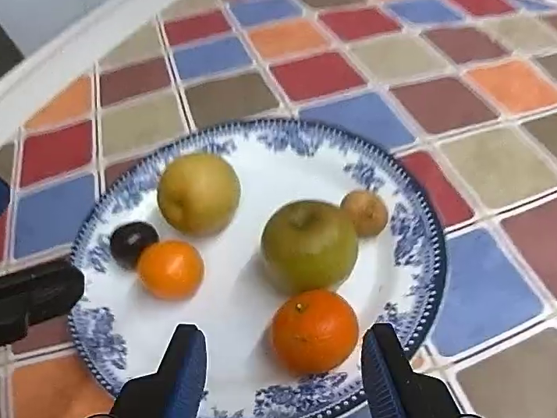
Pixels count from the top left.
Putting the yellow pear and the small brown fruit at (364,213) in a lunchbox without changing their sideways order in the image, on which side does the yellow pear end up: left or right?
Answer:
left
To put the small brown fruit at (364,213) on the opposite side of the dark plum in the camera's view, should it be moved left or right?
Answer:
left
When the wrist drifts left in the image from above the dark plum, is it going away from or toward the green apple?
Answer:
away from
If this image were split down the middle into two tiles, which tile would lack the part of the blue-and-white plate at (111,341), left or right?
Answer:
right
